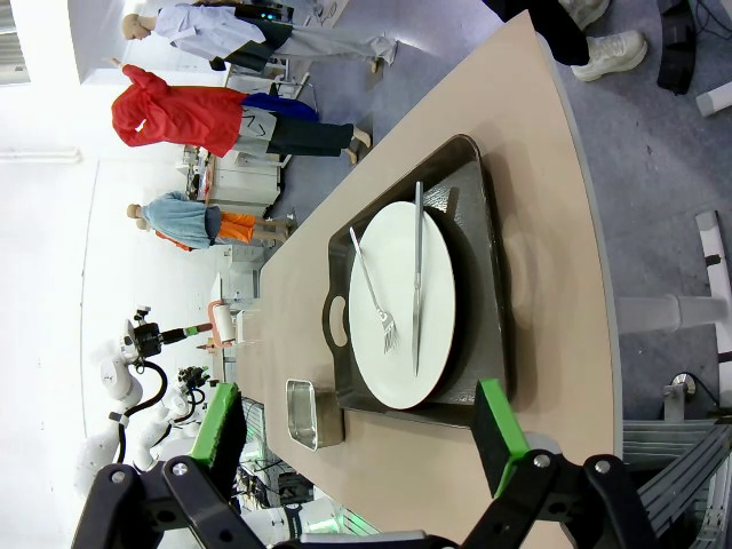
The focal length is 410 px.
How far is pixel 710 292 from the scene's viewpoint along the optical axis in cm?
79.6

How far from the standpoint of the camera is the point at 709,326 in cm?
80.4

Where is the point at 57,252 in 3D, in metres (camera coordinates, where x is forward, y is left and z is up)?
(3.945, 3.678, 0.359)

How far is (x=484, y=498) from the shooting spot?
14.88 inches

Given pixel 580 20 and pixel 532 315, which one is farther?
pixel 580 20

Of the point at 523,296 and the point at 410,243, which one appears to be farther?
the point at 410,243

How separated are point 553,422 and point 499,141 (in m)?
0.274

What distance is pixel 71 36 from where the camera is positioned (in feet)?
8.746

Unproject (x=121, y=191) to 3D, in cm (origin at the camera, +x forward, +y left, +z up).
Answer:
(446.2, 306.4, 113.5)

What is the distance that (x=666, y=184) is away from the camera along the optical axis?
0.909 m

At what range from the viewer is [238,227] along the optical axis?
3.462 metres

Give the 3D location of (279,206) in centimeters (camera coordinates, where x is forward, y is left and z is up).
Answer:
(420.6, 91.2, 79.2)

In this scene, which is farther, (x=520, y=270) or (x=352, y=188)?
(x=352, y=188)

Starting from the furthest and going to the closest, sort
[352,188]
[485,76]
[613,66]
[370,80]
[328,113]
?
[328,113] → [370,80] → [613,66] → [352,188] → [485,76]

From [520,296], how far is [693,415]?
0.914 metres

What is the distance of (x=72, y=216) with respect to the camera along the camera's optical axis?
4101mm

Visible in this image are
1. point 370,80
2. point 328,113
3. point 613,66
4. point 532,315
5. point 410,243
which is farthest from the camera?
point 328,113

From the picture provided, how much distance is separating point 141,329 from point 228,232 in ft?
8.354

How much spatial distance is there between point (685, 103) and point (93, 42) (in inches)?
180.70

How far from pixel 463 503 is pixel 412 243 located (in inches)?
12.27

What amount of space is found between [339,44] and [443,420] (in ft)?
7.200

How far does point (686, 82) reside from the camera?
0.798 m

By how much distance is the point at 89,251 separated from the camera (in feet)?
13.670
